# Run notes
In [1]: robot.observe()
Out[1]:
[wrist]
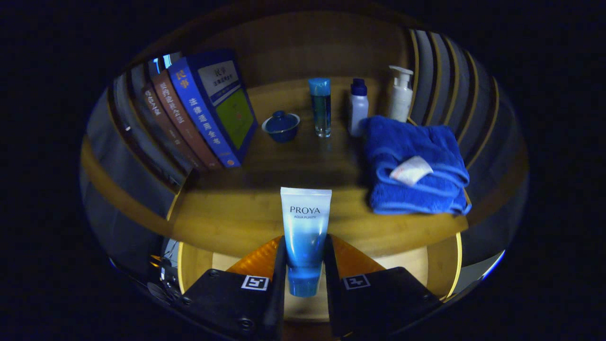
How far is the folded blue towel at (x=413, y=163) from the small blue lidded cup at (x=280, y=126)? 22.6 centimeters.
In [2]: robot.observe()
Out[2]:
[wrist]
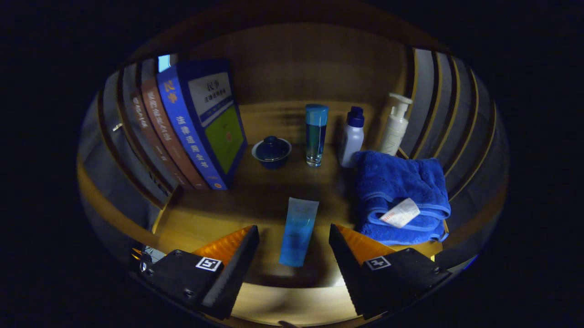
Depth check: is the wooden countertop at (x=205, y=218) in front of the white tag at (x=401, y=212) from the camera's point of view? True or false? False.
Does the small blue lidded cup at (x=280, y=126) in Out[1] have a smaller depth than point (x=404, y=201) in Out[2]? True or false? False.
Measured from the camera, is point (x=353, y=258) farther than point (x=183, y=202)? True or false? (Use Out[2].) False.
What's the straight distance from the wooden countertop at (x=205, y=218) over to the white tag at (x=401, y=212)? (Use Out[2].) 27.6 centimeters.
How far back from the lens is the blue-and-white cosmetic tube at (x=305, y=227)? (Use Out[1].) 11.8 centimeters.
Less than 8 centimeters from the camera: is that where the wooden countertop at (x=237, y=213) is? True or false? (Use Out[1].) False.
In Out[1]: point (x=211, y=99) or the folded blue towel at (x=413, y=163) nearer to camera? The folded blue towel at (x=413, y=163).
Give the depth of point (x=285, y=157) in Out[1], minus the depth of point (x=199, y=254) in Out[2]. 20.3 centimeters.
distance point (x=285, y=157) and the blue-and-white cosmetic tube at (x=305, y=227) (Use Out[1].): 18.6 centimeters.
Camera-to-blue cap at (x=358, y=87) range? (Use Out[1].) 19.9 centimeters.
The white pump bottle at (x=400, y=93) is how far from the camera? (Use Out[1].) 19.6 centimeters.
